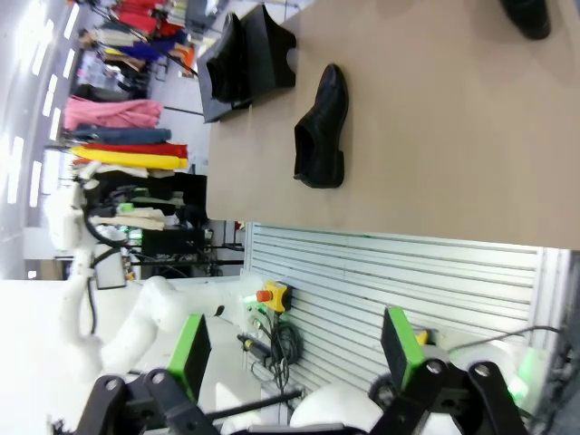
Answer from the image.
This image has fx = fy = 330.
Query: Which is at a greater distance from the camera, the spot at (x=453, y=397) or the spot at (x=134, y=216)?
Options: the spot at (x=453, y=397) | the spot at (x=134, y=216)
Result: the spot at (x=134, y=216)
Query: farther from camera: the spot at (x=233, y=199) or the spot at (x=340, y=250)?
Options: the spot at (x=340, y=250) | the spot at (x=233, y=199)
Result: the spot at (x=233, y=199)
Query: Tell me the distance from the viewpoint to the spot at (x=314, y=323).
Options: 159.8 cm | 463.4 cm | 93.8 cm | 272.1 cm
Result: 93.8 cm
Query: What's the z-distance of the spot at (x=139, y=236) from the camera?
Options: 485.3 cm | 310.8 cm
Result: 310.8 cm
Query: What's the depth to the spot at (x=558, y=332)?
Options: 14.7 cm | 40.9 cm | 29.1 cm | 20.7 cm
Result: 40.9 cm
